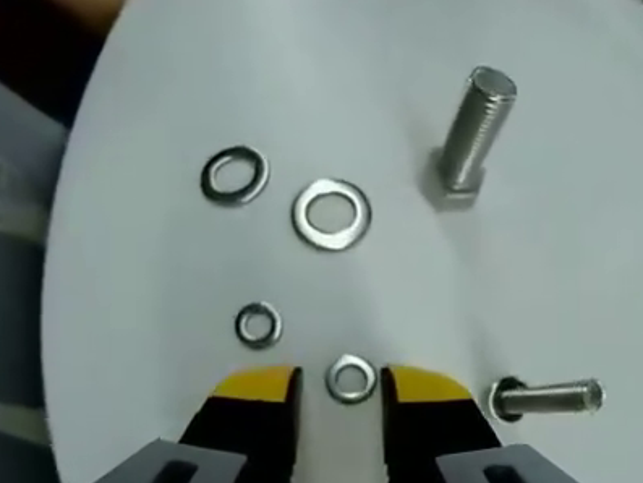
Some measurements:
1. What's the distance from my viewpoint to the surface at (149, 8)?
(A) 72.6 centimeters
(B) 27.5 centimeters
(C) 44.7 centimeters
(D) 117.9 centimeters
(B)
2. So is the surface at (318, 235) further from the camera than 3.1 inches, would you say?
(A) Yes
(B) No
(A)
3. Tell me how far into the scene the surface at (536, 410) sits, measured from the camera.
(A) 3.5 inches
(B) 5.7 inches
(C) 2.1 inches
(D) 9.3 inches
(A)
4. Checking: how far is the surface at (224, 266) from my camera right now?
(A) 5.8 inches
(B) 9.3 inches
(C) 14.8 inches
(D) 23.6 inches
(A)
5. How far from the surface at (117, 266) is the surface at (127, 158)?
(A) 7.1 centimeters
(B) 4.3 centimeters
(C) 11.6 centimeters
(A)
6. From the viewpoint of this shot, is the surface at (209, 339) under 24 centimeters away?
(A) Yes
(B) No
(A)
